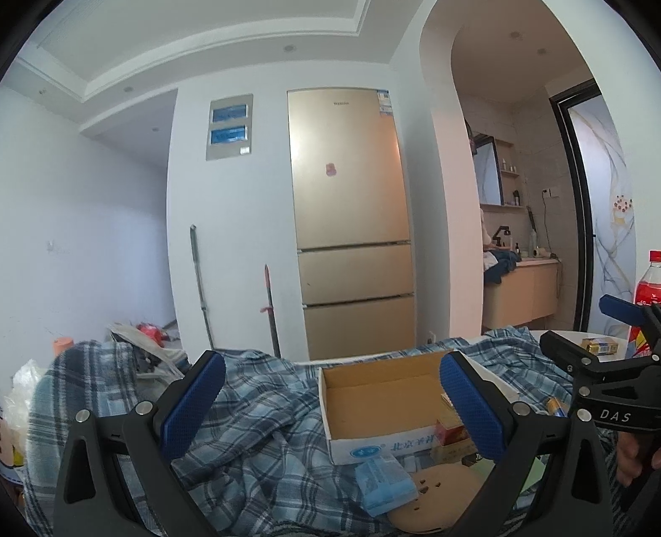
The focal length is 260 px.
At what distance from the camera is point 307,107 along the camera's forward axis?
1076mm

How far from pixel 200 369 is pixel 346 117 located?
1.27 meters

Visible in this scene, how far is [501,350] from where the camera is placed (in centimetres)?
38.6

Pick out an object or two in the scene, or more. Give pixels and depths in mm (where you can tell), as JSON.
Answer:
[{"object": "blue tissue pack", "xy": [384, 484], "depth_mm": 144}, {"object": "blue plaid cloth", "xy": [257, 414], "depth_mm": 288}, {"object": "tan round disc", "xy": [434, 499]}, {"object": "open cardboard box", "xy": [375, 397], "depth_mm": 349}, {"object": "gold fridge", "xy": [350, 220], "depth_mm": 1132}]

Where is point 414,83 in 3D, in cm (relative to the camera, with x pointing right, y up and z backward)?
(53.8, 120.9, -129.9)

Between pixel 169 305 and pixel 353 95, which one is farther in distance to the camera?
pixel 169 305

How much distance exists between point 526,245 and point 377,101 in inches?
66.99

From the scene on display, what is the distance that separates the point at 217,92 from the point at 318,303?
1.73 metres

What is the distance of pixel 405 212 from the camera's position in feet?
3.79

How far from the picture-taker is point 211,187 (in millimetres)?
1547

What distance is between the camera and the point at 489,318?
1.38 m

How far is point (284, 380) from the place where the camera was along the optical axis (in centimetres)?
42.4

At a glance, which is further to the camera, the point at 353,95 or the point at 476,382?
the point at 353,95

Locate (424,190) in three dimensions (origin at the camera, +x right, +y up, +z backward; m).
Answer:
(0.575, 0.484, -1.474)

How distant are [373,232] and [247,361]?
0.86 metres

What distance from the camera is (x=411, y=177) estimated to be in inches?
64.27

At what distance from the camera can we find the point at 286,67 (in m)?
1.53
